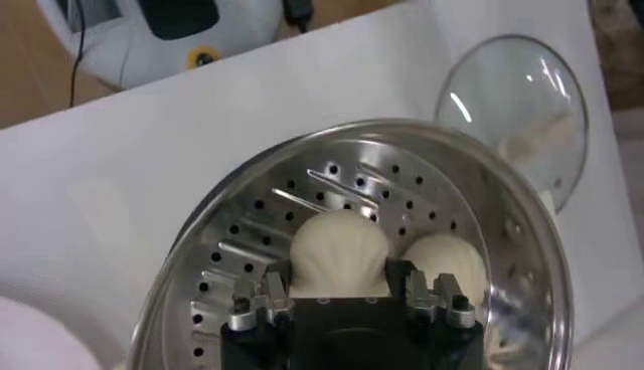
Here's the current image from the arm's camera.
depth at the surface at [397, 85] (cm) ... 43.8
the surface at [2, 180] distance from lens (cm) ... 31.8
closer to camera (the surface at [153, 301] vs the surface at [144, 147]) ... surface at [153, 301]
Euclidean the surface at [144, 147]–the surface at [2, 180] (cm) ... 12.9
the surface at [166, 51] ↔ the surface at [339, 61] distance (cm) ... 58.3
